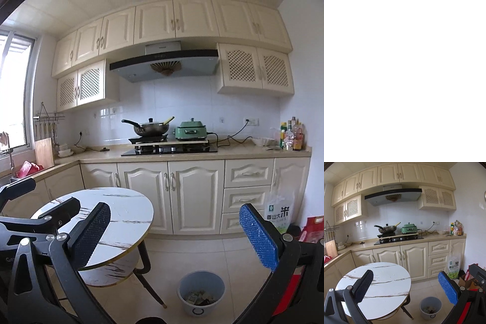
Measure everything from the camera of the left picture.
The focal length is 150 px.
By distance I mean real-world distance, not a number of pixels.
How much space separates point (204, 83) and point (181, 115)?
0.422 meters

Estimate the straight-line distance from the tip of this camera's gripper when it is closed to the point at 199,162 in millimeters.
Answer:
955

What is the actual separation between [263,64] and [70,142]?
2.304m

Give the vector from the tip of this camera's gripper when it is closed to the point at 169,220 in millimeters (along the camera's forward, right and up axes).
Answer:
(1092, 45, -453)

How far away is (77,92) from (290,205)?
7.584 ft

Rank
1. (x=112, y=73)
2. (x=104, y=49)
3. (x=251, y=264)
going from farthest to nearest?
1. (x=112, y=73)
2. (x=104, y=49)
3. (x=251, y=264)

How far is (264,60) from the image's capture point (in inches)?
36.55

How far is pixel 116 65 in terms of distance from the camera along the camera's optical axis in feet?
3.511

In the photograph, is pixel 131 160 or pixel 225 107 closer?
pixel 131 160

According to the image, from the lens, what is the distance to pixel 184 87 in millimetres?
1425

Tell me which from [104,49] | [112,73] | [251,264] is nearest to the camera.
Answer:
[251,264]

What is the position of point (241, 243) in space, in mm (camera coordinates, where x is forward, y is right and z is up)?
(1087, 689, -730)

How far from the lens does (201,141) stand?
1103 mm

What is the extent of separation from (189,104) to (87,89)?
3.555 ft

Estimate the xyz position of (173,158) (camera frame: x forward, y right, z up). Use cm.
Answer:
(107.3, 7.7, 2.9)

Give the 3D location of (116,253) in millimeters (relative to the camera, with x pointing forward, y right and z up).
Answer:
(358, -131, -249)

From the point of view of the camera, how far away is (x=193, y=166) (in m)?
1.065

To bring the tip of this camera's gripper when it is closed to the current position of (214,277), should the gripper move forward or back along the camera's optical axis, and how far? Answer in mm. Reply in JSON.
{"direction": "forward", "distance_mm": 512}

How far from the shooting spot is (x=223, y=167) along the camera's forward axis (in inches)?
40.51

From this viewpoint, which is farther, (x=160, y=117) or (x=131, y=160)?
(x=160, y=117)

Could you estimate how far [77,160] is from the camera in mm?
1245

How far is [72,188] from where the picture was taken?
1.157 meters

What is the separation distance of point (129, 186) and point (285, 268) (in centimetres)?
121.1

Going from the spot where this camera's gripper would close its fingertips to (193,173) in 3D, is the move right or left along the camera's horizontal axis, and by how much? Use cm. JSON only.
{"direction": "right", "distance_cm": 20.9}

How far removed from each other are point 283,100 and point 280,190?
951 millimetres

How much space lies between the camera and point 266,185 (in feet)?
3.260
